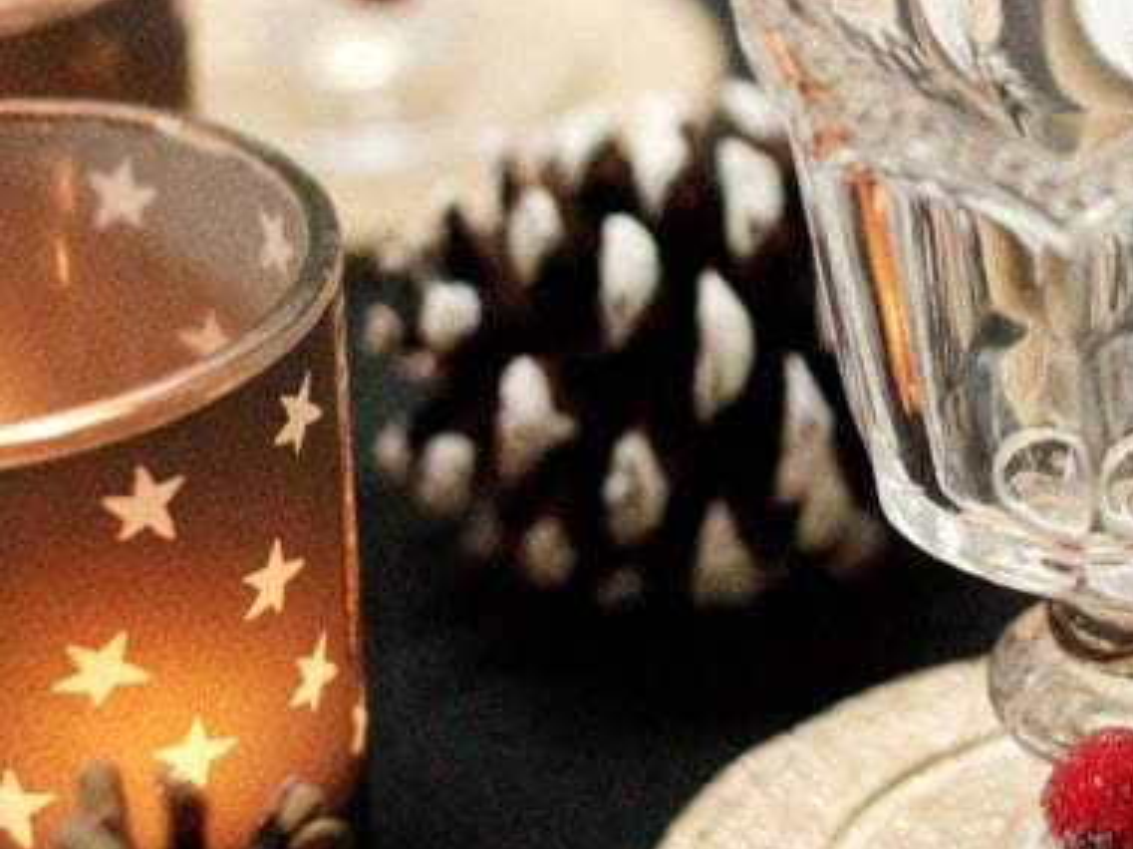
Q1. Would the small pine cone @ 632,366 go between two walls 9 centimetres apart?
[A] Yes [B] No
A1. A

